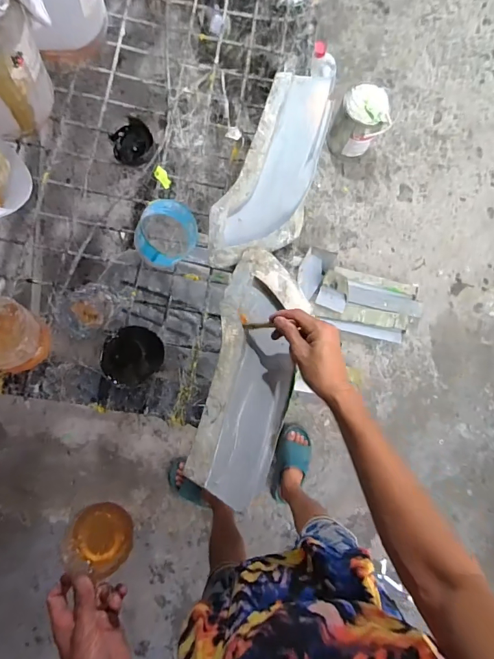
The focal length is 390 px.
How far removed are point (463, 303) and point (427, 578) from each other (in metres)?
1.369

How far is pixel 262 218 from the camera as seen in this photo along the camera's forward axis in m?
0.643

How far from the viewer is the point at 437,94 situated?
160.4cm

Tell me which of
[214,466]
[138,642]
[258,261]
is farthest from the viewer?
[138,642]

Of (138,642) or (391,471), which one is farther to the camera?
(138,642)

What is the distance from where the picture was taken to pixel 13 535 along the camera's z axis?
1311mm

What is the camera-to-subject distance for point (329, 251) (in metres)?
1.428

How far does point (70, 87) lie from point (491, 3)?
6.418 ft

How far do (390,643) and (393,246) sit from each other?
137.7 cm

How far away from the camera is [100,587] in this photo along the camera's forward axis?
0.468 metres

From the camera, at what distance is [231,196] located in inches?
24.67

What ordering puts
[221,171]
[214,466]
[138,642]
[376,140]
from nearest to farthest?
[214,466] → [221,171] → [138,642] → [376,140]

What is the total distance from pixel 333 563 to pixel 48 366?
0.552 metres

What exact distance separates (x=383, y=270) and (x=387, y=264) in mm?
31

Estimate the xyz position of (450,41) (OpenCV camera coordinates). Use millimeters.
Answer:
(858, -1214, 1639)

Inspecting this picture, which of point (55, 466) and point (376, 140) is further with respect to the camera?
point (376, 140)

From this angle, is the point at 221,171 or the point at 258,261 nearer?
the point at 258,261

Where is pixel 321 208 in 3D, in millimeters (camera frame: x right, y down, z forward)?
(291, -470, 1511)

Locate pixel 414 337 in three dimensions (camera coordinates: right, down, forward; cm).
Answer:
(64.3, 3.1, 148.9)

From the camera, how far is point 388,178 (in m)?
1.553

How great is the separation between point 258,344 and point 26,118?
49.8cm

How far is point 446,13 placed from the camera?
1.646 metres

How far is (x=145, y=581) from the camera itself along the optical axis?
135.5 cm
